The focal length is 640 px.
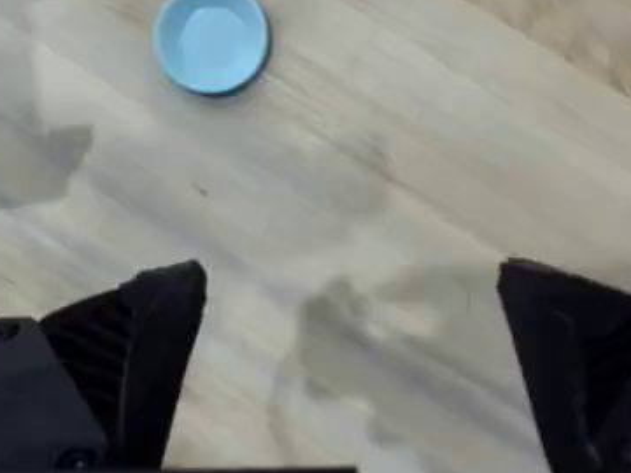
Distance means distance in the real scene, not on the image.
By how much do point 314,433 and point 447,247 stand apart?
0.524 feet

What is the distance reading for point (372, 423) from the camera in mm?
446

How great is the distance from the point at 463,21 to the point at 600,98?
107mm

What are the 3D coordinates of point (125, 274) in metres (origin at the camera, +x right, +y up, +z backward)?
(-0.135, -0.027, -0.464)

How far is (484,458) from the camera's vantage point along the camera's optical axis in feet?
1.43

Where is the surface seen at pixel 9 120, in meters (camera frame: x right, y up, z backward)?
(-0.220, 0.084, -0.473)

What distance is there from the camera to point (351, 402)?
0.45 meters

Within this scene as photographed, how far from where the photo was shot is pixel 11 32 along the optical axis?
1.550 ft

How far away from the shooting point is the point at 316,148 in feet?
1.48

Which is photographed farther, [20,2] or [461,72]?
[20,2]

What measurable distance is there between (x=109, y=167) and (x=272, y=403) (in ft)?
0.67

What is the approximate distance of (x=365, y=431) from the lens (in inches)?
17.56

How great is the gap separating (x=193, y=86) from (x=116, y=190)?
93mm

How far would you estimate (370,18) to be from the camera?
17.54 inches

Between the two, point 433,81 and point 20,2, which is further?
point 20,2

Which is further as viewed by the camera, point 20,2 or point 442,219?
point 20,2

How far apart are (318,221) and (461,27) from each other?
6.60 inches

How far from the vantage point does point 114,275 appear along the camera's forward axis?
465 mm

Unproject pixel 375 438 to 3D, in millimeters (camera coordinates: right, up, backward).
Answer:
(42, -141, -445)

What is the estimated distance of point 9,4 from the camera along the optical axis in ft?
1.55

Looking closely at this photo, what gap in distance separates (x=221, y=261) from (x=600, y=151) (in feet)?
0.90
